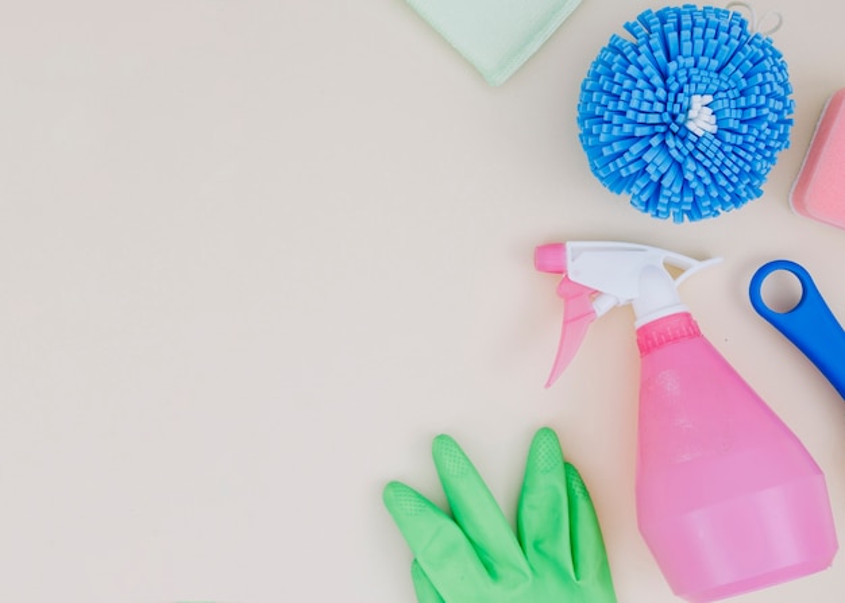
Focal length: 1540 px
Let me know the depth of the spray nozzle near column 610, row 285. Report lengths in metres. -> 0.800
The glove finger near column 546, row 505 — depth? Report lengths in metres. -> 0.825
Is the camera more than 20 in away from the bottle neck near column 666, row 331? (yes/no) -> Yes.
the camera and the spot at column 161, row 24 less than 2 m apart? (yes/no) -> Yes.
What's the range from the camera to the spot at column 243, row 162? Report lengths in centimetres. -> 84.2
